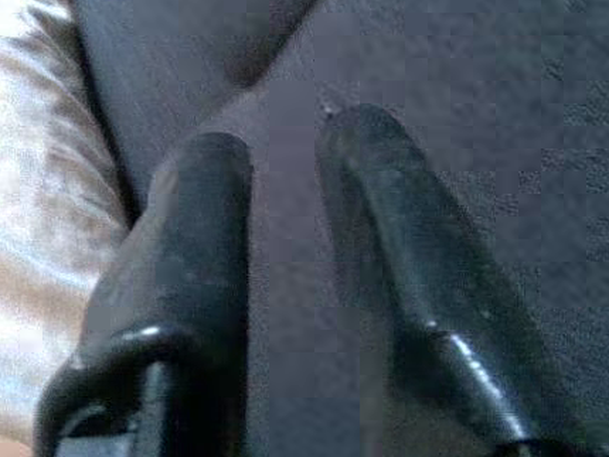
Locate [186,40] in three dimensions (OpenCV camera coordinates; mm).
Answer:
(-55, -86, 252)

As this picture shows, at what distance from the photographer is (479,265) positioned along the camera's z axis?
0.207ft

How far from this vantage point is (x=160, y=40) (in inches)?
10.40

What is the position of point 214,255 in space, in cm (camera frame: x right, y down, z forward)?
(-1.0, 0.3, 6.1)

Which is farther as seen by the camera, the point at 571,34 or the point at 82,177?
the point at 82,177

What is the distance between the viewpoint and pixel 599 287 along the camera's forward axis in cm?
15.9

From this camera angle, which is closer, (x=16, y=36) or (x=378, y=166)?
(x=378, y=166)

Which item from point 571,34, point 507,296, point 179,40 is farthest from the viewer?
point 179,40

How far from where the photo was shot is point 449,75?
0.572 feet

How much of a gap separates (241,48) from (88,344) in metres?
0.193

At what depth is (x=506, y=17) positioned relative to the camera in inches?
6.33

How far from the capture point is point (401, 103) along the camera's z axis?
7.33 inches

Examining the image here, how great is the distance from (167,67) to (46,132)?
2.63 inches

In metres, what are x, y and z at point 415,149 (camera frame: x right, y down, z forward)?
(0.016, -0.011, 0.082)

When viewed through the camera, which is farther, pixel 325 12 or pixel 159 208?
pixel 325 12

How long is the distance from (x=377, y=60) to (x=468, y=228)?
5.32 inches

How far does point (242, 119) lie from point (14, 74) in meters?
0.122

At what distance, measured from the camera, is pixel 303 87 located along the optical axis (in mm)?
215

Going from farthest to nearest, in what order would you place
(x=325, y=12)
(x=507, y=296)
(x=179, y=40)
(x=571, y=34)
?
(x=179, y=40) > (x=325, y=12) > (x=571, y=34) > (x=507, y=296)

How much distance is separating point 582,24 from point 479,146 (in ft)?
0.138

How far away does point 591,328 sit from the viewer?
162 mm

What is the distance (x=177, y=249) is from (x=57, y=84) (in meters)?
0.266

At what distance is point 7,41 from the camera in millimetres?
270
